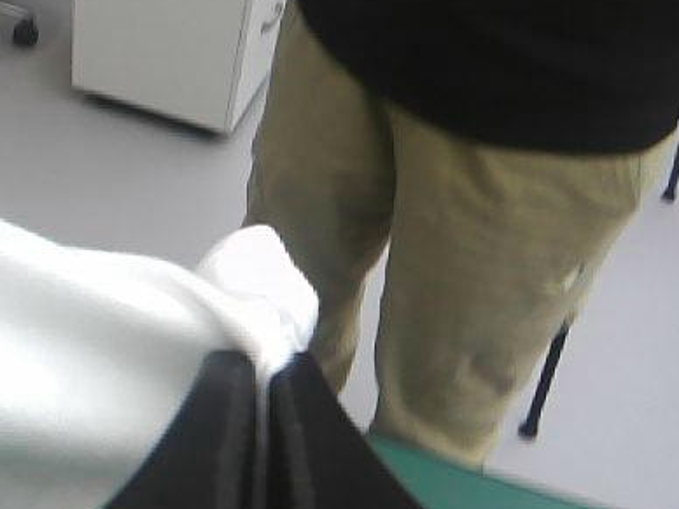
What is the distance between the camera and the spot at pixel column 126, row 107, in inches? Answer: About 75.4 inches.
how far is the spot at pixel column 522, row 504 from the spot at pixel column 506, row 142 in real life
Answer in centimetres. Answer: About 23.4 centimetres.
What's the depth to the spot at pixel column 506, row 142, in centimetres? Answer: About 58.8 centimetres.
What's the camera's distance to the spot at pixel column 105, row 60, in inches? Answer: About 71.8 inches.
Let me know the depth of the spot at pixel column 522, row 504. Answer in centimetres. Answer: About 47.4 centimetres.
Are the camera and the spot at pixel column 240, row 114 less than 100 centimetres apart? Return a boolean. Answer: False
